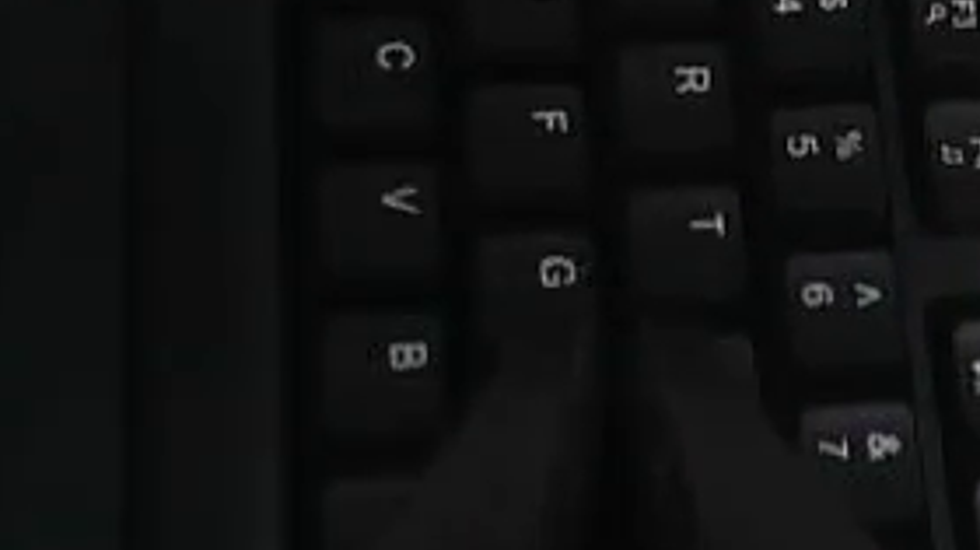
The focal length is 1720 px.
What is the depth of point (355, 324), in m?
0.206
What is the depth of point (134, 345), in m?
0.205
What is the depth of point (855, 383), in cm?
21.2
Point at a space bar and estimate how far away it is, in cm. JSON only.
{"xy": [208, 443], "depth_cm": 20.1}
